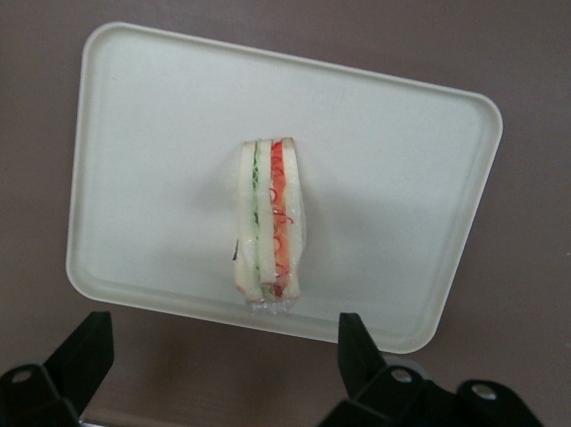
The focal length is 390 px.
The tray at (144, 111) is at a depth of 351mm.
The forward offset of the sandwich at (270, 221) from the gripper's fingertips along the tool axis is 142mm.
In its own frame, the gripper should go toward the tray at (144, 111) by 89mm left and 96mm up.
In the left-right direction, the sandwich at (270, 221) is displaced from the claw by 24mm right.
